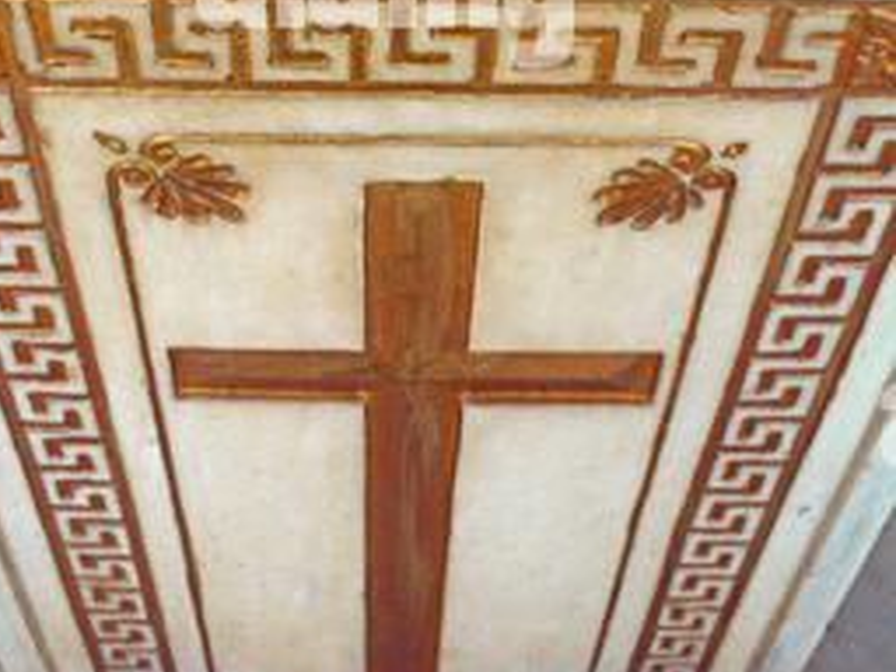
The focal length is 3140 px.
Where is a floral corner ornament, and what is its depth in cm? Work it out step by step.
Location: (176, 180)
Endpoints: (96, 138), (243, 208)
Size in the image = √((243 − 96)² + (208 − 138)²) = 163 px
Physical size ≈ 9.6 cm
Distance = focal length × physical size ÷ size in the image = 3140 × 9.6 ÷ 163 = 184.9 cm
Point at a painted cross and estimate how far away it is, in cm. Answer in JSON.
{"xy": [414, 404], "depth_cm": 206.5}
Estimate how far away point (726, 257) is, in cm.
192.3
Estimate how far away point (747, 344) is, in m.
1.99
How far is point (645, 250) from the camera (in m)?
1.92
